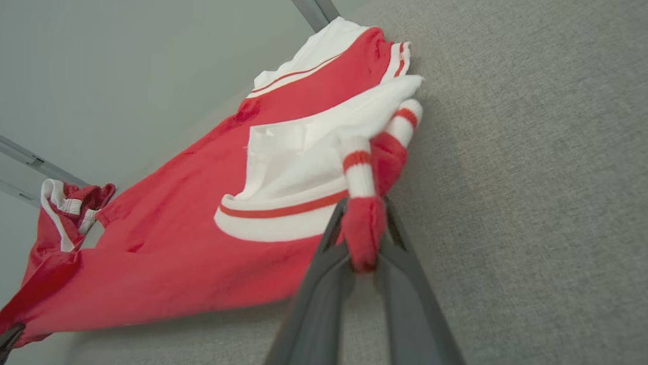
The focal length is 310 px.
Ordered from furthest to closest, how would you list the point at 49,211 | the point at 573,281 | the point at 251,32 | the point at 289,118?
1. the point at 251,32
2. the point at 49,211
3. the point at 289,118
4. the point at 573,281

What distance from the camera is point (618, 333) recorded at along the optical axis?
0.286ft

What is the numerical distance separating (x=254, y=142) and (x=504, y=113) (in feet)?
0.45

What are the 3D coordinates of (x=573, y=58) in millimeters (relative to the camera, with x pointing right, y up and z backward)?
(124, 62, -139)

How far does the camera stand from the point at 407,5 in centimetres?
27.4

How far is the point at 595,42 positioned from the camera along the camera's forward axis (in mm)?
136

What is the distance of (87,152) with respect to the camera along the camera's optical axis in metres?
0.98

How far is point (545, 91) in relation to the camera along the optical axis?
5.47 inches

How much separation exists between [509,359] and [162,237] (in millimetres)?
276

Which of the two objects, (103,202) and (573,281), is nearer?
(573,281)

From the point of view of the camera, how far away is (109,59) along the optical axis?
75.9 centimetres

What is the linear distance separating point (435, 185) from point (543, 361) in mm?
82

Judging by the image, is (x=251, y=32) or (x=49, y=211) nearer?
(x=49, y=211)

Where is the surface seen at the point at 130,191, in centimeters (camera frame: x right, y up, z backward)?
(-24.3, -1.2, -40.8)

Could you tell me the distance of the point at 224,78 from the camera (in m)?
0.79

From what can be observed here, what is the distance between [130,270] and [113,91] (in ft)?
2.45

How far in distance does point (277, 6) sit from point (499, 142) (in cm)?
65.7

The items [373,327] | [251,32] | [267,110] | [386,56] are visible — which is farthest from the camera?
[251,32]

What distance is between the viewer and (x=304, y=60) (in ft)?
0.99

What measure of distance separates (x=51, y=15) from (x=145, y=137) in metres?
0.35

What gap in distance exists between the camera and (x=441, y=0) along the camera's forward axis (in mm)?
240

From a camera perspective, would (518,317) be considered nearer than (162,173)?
Yes

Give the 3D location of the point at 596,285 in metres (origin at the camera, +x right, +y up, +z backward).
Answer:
(0.094, -0.036, -0.095)
